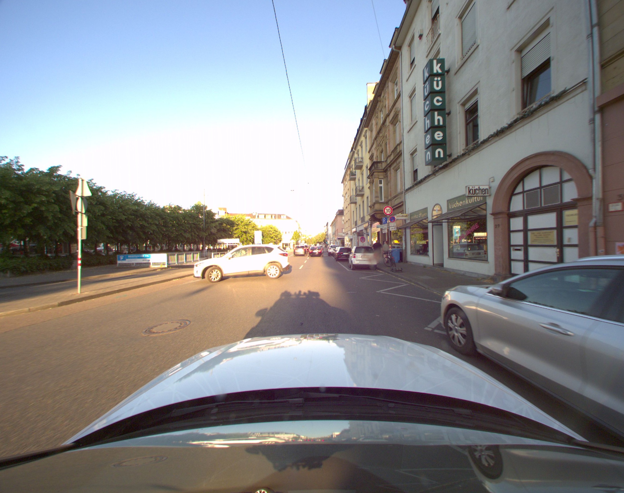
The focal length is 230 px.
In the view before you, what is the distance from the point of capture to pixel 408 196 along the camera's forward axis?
16.5 m

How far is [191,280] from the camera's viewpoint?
40.6 ft

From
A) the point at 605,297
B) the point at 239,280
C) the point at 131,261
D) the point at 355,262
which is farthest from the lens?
the point at 131,261

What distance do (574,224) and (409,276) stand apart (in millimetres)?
5709

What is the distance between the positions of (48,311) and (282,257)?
769cm

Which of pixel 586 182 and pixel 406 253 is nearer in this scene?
pixel 586 182

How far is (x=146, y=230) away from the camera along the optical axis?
2623cm

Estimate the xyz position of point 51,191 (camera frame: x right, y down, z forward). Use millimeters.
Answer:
(-17302, -3421, 15225)

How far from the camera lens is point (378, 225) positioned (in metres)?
21.9

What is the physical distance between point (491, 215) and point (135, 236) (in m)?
31.2

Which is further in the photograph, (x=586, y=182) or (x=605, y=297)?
(x=586, y=182)

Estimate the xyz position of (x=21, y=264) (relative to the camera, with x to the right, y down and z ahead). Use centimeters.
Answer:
(-1790, 115, 1416)

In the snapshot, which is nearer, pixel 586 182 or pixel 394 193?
pixel 586 182

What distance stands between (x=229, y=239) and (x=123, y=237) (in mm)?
18375

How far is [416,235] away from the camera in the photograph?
16.2 m

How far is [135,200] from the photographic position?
26.6 metres

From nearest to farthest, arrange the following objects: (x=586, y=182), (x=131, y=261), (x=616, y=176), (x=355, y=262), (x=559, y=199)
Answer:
1. (x=616, y=176)
2. (x=586, y=182)
3. (x=559, y=199)
4. (x=355, y=262)
5. (x=131, y=261)

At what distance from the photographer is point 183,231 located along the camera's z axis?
3349cm

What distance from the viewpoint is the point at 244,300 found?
6794mm

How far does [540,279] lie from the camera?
2422 mm

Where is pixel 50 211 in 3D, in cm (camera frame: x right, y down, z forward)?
(-1728, -213, 1516)

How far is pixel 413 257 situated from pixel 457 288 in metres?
13.0

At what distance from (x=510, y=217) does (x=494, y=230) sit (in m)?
0.65
